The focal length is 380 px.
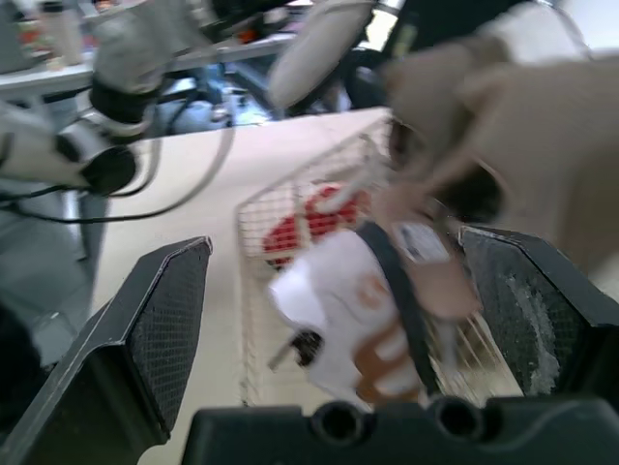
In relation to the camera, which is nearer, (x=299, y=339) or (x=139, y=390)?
(x=139, y=390)

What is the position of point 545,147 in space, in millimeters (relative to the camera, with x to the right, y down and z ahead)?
(83, -29, 133)

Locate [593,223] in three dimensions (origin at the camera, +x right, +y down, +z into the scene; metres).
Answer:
(0.106, -0.003, 0.140)

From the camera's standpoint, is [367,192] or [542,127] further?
[367,192]

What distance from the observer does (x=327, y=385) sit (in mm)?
198

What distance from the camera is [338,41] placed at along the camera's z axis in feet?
0.662

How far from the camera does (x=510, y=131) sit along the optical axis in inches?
5.38

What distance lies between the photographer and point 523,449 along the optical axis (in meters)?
0.044

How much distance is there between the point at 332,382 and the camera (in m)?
0.196

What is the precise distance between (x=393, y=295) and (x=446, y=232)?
65mm

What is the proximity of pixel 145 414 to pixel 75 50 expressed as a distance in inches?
49.94

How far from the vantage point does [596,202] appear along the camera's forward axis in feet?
0.444

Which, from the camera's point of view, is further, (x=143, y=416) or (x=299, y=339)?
(x=299, y=339)

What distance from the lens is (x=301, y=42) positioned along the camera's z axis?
0.204 metres

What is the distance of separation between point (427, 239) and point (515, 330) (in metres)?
0.144

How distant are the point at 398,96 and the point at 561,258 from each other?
0.562 feet

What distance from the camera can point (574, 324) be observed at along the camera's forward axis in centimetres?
6.1

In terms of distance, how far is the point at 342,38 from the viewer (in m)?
0.201

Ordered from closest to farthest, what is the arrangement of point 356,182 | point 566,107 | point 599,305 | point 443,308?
1. point 599,305
2. point 566,107
3. point 443,308
4. point 356,182

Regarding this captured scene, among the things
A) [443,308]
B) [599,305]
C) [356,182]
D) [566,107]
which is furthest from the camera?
[356,182]

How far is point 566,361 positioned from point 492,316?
2.5 cm

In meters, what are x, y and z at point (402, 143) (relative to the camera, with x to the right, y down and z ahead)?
(0.070, -0.065, 0.283)
